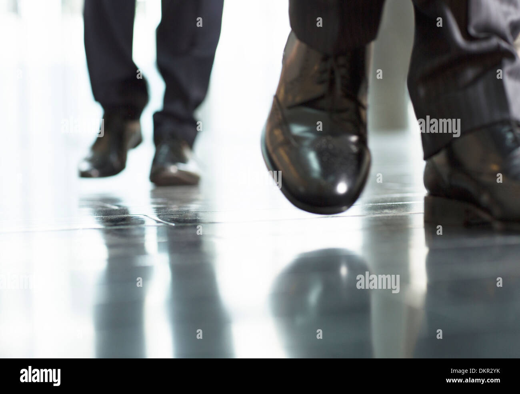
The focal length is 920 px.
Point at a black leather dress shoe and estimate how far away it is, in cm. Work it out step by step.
Pixel: (319, 128)
Edge pixels: (317, 51), (320, 212)
Size in the image = sqrt((320 - 317)^2 + (212 - 51)^2) = 161 px
Physical size ≈ 16.6 cm
Depth = focal length * physical size / size in the image = 920 * 16.6 / 161 = 94.9 cm
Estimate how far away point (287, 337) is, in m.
0.580
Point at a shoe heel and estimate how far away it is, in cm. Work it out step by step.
Pixel: (453, 213)
Edge pixels: (424, 207), (492, 220)
Size in the image = sqrt((492 - 424)^2 + (220 - 207)^2) = 69 px
Physical size ≈ 6.6 cm
Depth = focal length * physical size / size in the image = 920 * 6.6 / 69 = 88.0 cm
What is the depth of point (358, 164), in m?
0.895
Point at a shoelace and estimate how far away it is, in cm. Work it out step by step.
Pixel: (340, 86)
Edge pixels: (329, 55), (347, 117)
Size in the image = sqrt((347 - 329)^2 + (117 - 55)^2) = 65 px
Physical size ≈ 6.7 cm
Depth = focal length * physical size / size in the image = 920 * 6.7 / 65 = 94.8 cm
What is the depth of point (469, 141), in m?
0.866
